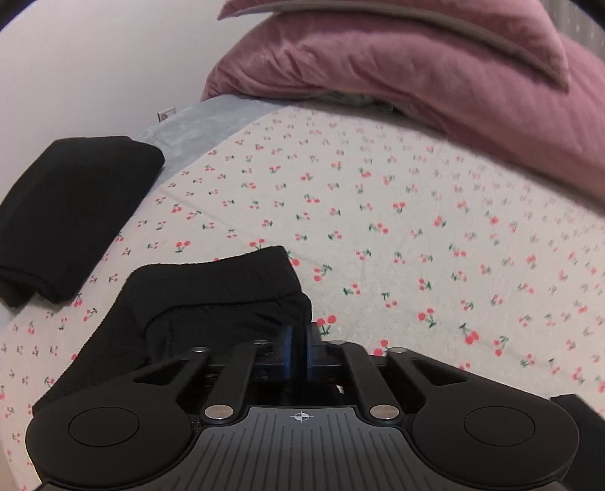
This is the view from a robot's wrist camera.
The depth of the surface at <366, 22> exceeds that of the surface at <459, 261> by 114mm.
The distance between the camera and the surface at <464, 115> comes out to 313mm.
The camera depth at the surface at <383, 144> is 341mm.
As the crow flies, the surface at <366, 22> to the surface at <395, 147> is 237mm.
The image puts the surface at <395, 147> at a depth of 334mm.
Looking through the camera, the surface at <299, 35> is about 381mm away.
As far as I can tell, the surface at <395, 126> is 385mm from the camera.
Measured in 3D, the distance from the surface at <459, 261> to the surface at <383, 144> is 204mm.
